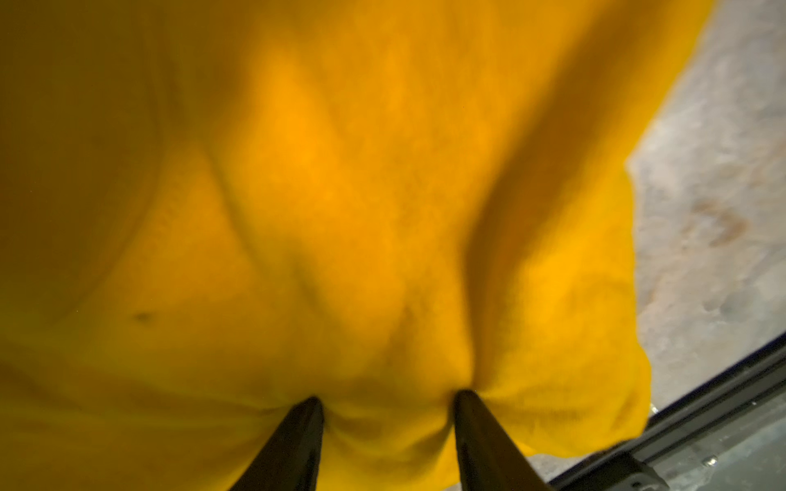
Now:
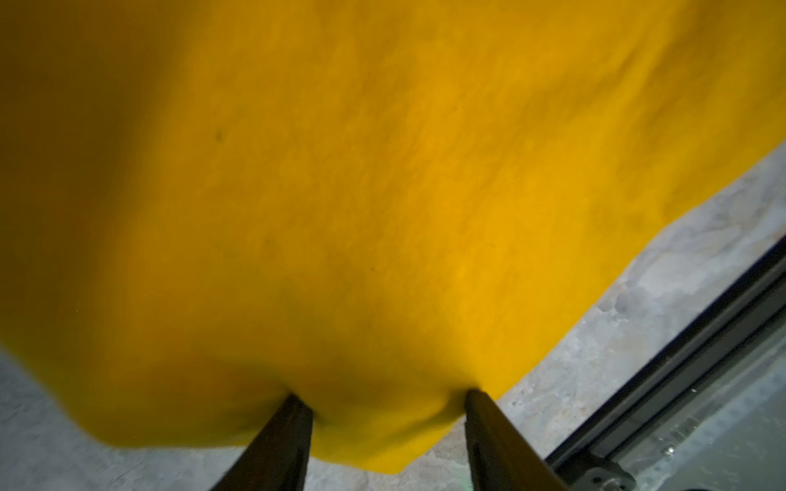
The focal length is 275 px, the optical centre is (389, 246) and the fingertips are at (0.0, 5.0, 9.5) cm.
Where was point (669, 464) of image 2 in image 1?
[702, 473]
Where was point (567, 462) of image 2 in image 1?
[606, 464]
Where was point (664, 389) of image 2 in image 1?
[727, 400]
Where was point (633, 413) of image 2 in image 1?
[686, 421]
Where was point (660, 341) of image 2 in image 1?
[746, 349]
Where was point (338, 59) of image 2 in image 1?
out of view
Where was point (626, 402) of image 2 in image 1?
[685, 410]
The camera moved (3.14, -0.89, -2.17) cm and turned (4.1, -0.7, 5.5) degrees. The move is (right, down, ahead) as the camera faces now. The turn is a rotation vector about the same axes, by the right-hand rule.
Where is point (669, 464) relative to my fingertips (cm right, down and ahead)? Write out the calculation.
In image 1: (702, 473)
Lens distortion: small
Without the rotation = (702, 473) rotated by (-4.1, 0.7, -5.5) degrees = (753, 477)
Parallax in x = 753 - 669 = 84 px
Pixels from centre = 753 - 389 = 364 px
Depth = (focal length * move right - pixels from centre * move ahead) / parallax = (275 * 3.14 - 364 * (-2.17)) / 84 = (863.5 - (-789.88)) / 84 = 1653.38 / 84 = 19.7 cm
Right of the camera: about 20.2 cm
Down from the camera: about 14.7 cm
From the fingertips = (right, down, depth) - fingertips = (20.2, 14.7, 19.7) - (0.0, 5.0, 9.5) = (20.2, 9.7, 10.2) cm
Between the fingers? no
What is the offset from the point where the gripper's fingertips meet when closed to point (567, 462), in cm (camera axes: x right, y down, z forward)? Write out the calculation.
In image 1: (606, 464)
Lens distortion: small
Without the rotation = (606, 464) rotated by (-4.1, 0.7, -5.5) degrees = (647, 476)
Parallax in x = 647 - 567 = 80 px
Pixels from centre = 647 - 389 = 258 px
Depth = (focal length * move right - pixels from centre * move ahead) / parallax = (275 * 3.14 - 258 * (-2.17)) / 80 = (863.5 - (-559.86)) / 80 = 1423.36 / 80 = 17.8 cm
Right of the camera: about 11.6 cm
Down from the camera: about 13.1 cm
From the fingertips = (right, down, depth) - fingertips = (11.6, 13.1, 17.8) - (0.0, 5.0, 9.5) = (11.6, 8.1, 8.3) cm
Between the fingers? no
